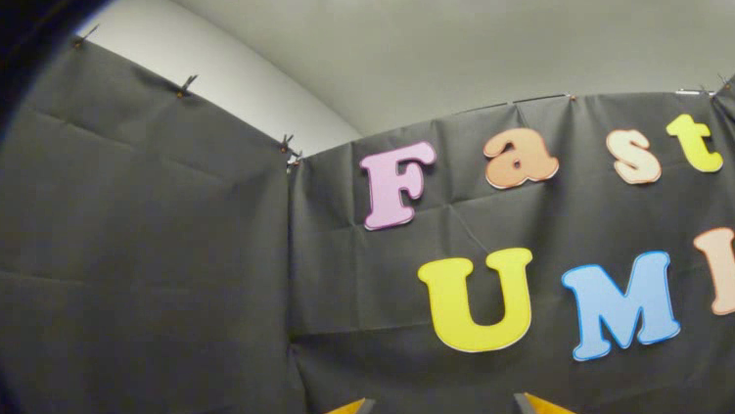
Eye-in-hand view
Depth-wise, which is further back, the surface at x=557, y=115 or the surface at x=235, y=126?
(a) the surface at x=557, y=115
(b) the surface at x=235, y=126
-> (b)
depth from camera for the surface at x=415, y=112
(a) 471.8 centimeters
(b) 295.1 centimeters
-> (b)
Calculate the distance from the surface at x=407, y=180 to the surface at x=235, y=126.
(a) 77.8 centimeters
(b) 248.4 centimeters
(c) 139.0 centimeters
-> (a)
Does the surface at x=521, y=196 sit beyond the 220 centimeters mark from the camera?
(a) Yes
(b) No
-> (b)
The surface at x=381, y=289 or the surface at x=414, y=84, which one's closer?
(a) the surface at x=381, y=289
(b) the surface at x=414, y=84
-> (a)
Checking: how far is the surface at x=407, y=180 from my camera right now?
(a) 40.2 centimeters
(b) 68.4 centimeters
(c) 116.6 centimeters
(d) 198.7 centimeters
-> (c)
